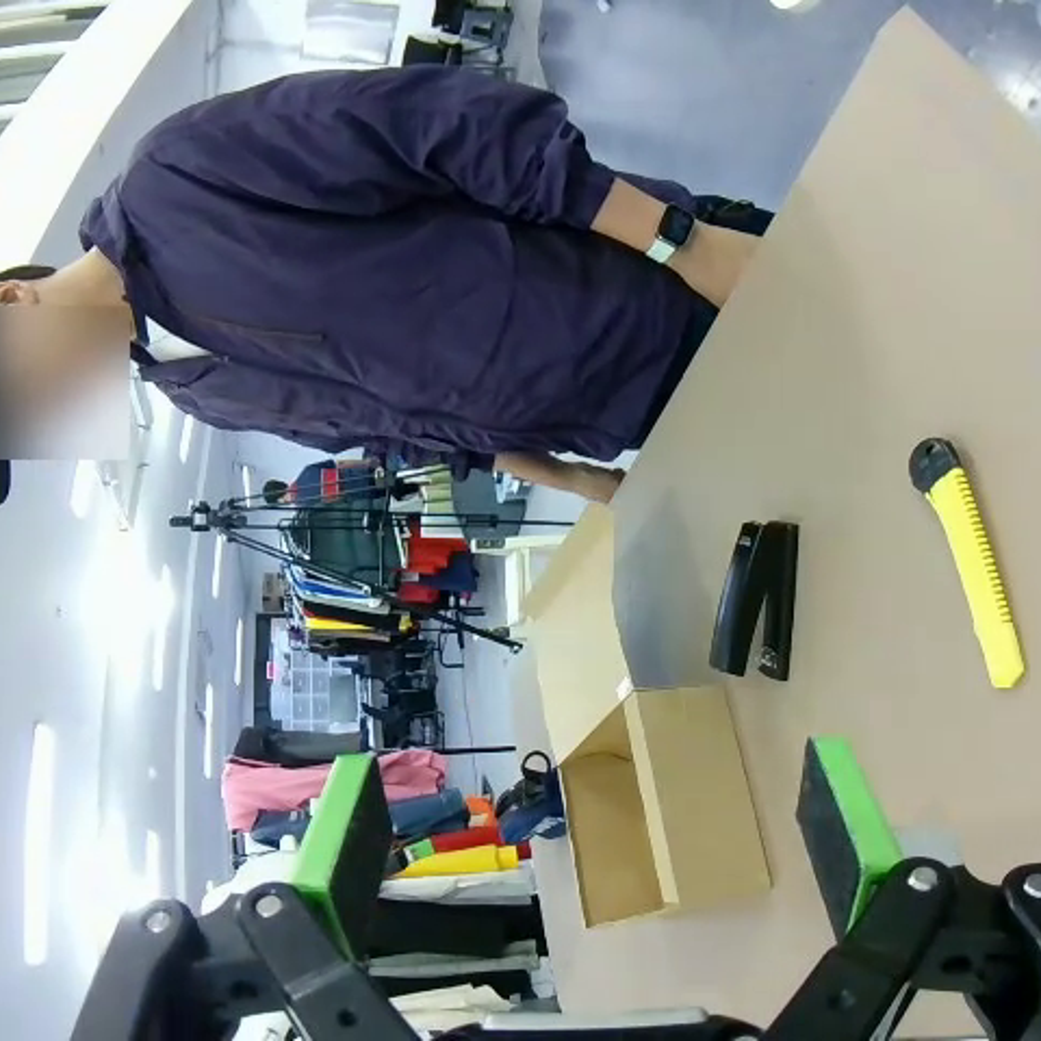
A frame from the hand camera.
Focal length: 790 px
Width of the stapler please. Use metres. 0.054 m.
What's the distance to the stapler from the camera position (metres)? 0.558 m.
